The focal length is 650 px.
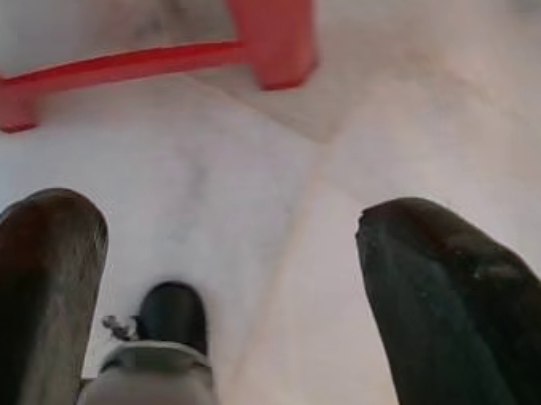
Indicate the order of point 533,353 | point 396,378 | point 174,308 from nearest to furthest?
point 533,353 → point 396,378 → point 174,308

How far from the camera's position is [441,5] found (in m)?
0.662

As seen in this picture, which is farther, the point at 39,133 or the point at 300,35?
the point at 39,133

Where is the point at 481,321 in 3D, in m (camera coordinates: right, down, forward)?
(0.021, 0.012, 0.069)

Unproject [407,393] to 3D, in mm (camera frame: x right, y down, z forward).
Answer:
(18, 26, 89)

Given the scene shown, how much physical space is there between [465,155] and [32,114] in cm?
43.2

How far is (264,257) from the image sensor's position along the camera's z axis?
0.650 meters

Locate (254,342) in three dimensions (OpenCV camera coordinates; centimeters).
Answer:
(-1.9, 13.9, 64.9)

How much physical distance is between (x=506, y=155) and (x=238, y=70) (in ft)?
0.924

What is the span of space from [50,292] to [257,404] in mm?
610

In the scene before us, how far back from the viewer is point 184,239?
647 mm

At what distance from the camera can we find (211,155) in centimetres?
64.9

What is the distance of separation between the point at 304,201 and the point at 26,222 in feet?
1.882

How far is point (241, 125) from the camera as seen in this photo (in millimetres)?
651

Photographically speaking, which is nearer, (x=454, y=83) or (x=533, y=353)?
(x=533, y=353)

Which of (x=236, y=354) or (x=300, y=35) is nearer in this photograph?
(x=300, y=35)

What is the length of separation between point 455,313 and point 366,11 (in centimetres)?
62.5

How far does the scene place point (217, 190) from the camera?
2.129ft

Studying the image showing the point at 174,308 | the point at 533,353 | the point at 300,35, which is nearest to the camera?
the point at 533,353

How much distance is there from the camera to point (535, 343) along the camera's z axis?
0.215 feet

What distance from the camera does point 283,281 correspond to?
0.650 meters

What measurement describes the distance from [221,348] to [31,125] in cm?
29.7

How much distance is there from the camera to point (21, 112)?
1.906ft
